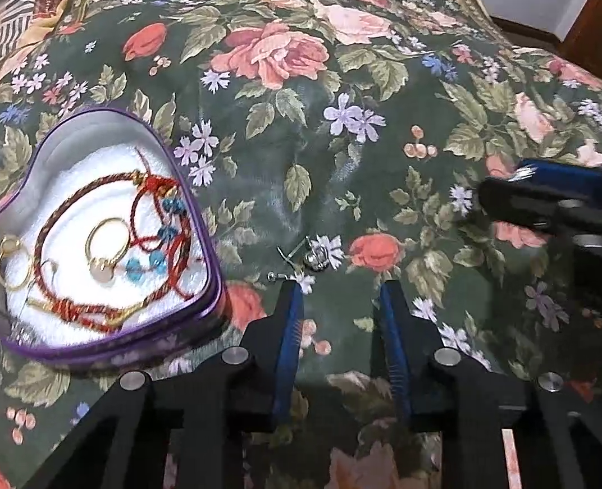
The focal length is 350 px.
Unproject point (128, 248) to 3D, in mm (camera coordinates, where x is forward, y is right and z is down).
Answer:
(102, -56, 3)

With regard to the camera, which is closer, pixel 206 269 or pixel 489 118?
pixel 206 269

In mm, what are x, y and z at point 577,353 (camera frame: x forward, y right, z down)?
(117, 125, 56)

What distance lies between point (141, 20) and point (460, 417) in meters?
0.232

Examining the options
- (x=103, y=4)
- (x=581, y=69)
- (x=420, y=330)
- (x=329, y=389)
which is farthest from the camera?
(x=103, y=4)

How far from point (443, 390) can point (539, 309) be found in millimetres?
101

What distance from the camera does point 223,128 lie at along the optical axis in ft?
0.465

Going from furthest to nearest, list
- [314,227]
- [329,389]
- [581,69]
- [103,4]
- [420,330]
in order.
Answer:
[103,4] → [581,69] → [314,227] → [329,389] → [420,330]

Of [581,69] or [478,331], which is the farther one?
[581,69]

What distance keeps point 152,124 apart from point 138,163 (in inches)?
1.61

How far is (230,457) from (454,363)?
53 millimetres

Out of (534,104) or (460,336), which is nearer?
(460,336)

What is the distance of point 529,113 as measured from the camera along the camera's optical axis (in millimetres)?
167

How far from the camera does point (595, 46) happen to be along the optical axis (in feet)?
3.615

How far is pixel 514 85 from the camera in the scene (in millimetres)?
171

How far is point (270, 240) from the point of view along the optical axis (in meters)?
0.136

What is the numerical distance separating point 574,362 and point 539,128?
14.0cm

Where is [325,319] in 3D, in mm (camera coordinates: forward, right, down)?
(122, 9, 27)

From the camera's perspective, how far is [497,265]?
0.468 ft

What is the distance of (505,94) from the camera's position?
0.168 meters

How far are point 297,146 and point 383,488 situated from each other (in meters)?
0.137

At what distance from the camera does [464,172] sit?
0.508 ft

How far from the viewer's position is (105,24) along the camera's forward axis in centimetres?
16.4
